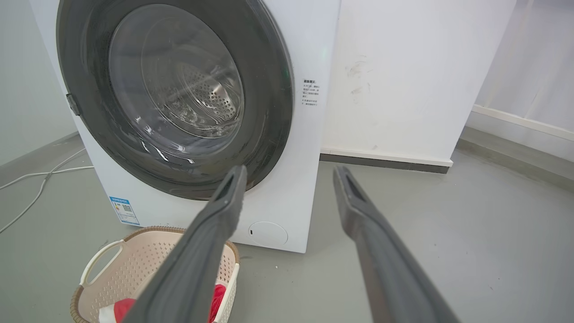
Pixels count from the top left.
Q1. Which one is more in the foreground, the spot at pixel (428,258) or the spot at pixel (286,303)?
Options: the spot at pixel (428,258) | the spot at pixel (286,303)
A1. the spot at pixel (286,303)

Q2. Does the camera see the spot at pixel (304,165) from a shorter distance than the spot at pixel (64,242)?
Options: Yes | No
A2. Yes

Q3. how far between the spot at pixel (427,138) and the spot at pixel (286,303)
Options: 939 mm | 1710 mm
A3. 939 mm

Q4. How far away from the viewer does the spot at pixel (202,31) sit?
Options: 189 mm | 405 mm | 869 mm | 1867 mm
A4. 405 mm

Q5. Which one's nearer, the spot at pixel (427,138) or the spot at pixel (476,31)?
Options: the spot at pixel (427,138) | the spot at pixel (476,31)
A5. the spot at pixel (476,31)

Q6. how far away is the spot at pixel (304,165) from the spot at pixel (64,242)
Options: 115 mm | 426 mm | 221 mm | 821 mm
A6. 821 mm

